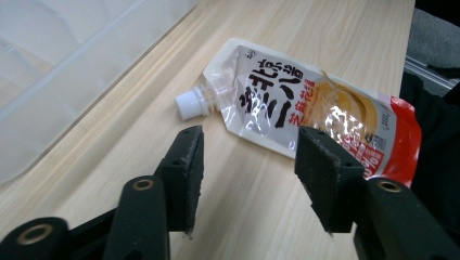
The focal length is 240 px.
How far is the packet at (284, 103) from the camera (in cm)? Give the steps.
Actual span ≈ 15.9 cm
Opposite edges: (202, 75), (418, 151)
Span in the image = √((418 - 202)² + (151 - 75)²) = 229 px
Distance from the camera = focal length × actual span / span in the image = 240 × 15.9 / 229 = 16.7 cm
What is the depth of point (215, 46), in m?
0.20
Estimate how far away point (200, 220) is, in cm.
14.0
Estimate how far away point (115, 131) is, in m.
0.16
